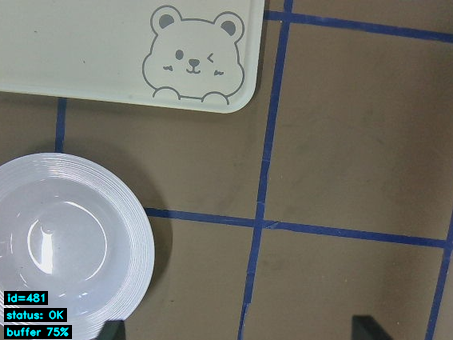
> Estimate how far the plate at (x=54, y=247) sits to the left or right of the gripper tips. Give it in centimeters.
19.8cm left.
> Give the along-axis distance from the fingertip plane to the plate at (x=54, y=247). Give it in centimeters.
Approx. 28.3cm.
